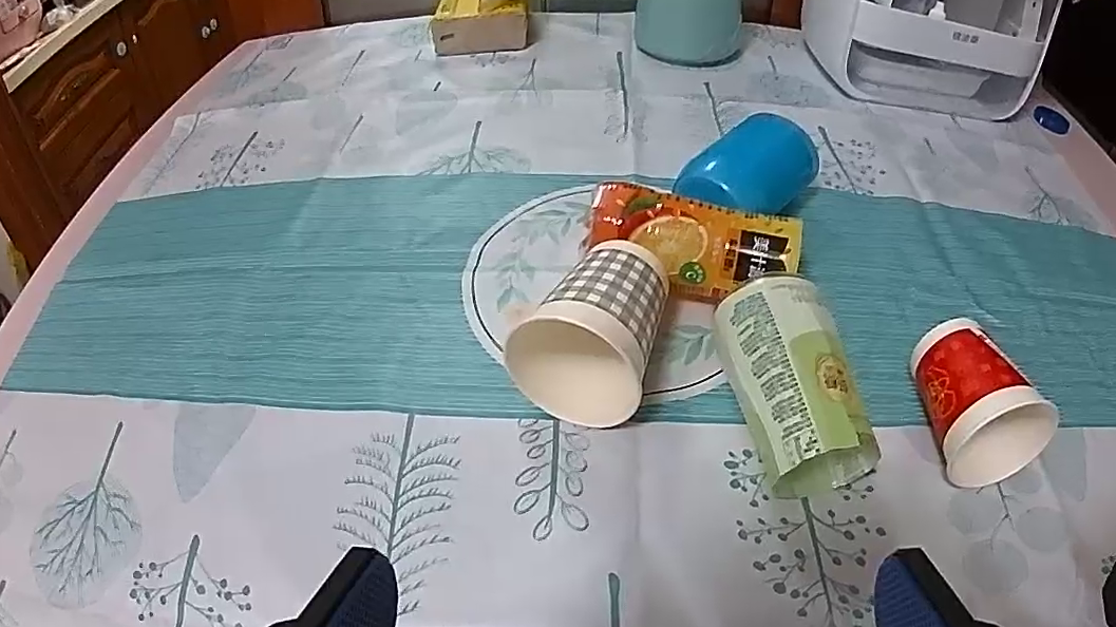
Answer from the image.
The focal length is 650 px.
To place the grey checked paper cup at [590, 331] at the pale green cup at [792, 384], which direction across the image would it travel, left or right? right
right or left: where does the red paper cup at [982, 395] have to go to get to the pale green cup at [792, 384]? left
Compared to the yellow tissue box at [479, 15], which way vertically is the pale green cup at [792, 384] in the image, down or up? down
From the camera's view, to reach the orange snack packet at [697, 242], which way must the red paper cup at [982, 395] travel horizontally? left
Would a person carrying the orange snack packet at [697, 242] over to the yellow tissue box at [479, 15] have to move it toward the right or the left side of the photo? left
